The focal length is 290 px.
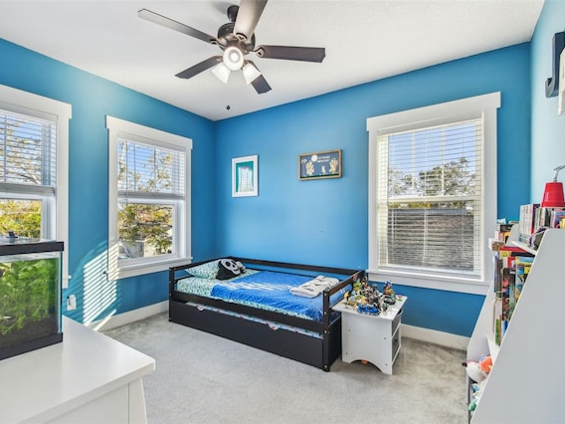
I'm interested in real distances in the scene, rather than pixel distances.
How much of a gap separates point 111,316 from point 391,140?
3476mm

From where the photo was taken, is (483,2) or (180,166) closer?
(483,2)

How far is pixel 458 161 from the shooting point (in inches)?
107

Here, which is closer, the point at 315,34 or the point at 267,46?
the point at 267,46

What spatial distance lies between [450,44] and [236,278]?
9.92ft

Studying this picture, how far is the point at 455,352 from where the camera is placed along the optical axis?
2.56m

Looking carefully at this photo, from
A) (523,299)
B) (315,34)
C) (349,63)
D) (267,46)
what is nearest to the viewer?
(523,299)

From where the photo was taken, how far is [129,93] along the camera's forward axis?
3.18 m

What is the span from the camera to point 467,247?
268cm

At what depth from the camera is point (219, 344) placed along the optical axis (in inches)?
105

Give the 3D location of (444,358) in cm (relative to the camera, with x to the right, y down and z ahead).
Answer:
(134, 122, 245)

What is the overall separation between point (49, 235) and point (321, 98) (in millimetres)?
3124

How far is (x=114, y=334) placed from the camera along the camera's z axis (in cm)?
284

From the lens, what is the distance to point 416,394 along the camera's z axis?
1972mm

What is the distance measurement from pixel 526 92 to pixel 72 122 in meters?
4.03

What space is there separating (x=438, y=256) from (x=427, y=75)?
1.73 metres

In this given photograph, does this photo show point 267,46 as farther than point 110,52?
No

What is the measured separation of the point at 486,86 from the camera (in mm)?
2555

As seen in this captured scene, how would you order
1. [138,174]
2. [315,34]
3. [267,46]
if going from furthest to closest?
[138,174] > [315,34] > [267,46]

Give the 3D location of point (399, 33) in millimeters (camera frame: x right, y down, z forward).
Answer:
(898, -1378, 2253)

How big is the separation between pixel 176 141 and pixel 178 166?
1.06 ft

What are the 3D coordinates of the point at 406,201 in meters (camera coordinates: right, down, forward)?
(1.23, -0.10, 2.92)

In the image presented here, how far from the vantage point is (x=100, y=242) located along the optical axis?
9.66 feet
